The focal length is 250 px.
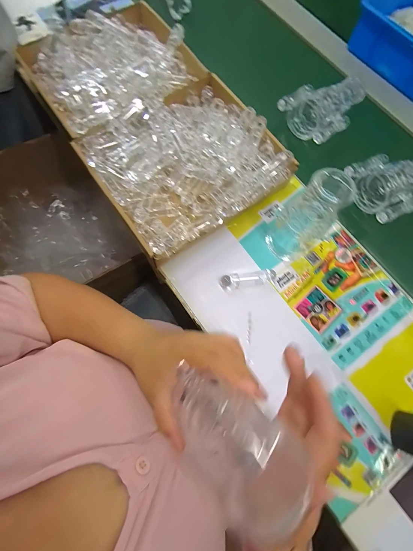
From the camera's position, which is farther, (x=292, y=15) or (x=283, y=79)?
(x=292, y=15)

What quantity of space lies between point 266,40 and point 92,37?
0.470 meters

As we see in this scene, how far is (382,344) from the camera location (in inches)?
16.84

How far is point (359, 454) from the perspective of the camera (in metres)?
0.385

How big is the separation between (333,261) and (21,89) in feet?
2.693

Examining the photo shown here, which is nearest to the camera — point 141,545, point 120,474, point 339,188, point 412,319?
point 141,545

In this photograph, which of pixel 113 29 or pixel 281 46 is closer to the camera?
pixel 113 29

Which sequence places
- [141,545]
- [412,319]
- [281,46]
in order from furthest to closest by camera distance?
[281,46] > [412,319] > [141,545]

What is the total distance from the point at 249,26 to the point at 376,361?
898 millimetres

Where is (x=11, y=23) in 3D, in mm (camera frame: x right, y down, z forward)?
(-436, -563, 570)

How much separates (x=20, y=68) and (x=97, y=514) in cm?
80.0

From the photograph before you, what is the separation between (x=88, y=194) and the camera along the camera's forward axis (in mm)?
867

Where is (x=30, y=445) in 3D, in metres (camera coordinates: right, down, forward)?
(-0.136, 0.130, 0.196)

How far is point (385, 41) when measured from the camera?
1.905 ft

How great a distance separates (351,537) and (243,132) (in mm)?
647

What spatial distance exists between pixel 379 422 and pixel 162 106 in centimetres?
64.9

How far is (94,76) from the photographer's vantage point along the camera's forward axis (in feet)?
1.513

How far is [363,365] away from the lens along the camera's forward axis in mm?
420

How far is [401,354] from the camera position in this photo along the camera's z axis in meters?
0.422

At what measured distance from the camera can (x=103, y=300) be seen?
0.326m

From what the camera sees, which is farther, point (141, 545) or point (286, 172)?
point (286, 172)

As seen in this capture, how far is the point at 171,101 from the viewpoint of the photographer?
1.695ft

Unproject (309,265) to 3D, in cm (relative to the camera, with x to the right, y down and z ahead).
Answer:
(18.9, -1.8, 46.6)
